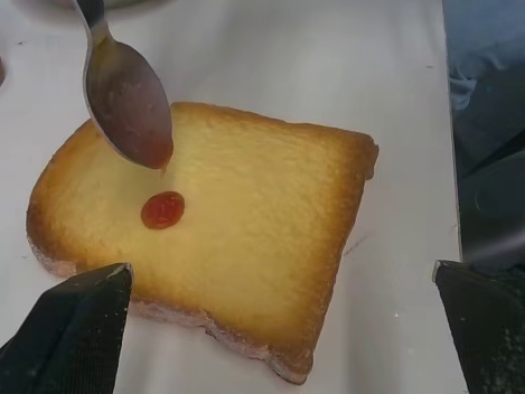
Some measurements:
Query: To grasp the jam located at 163,208, what opening width is needed, in mm? Digits only.
Result: 17
Query: Work out how far the jam located at 163,208 is from the camera's viewpoint. In mm, please. Digits only.
Result: 174
